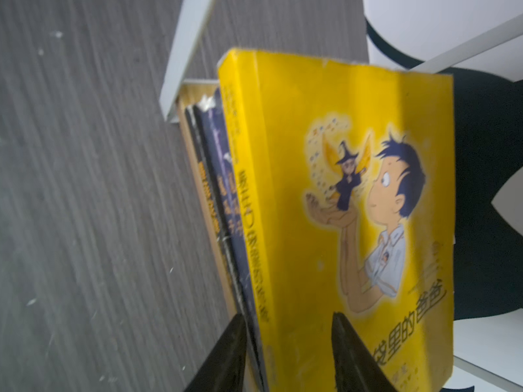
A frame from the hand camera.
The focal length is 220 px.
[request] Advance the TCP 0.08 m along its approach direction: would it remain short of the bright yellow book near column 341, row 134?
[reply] No.
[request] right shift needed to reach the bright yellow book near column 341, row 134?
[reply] Yes.
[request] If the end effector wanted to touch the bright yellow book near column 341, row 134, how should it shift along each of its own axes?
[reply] 0.025 m right; 0.067 m up; 0.041 m forward.
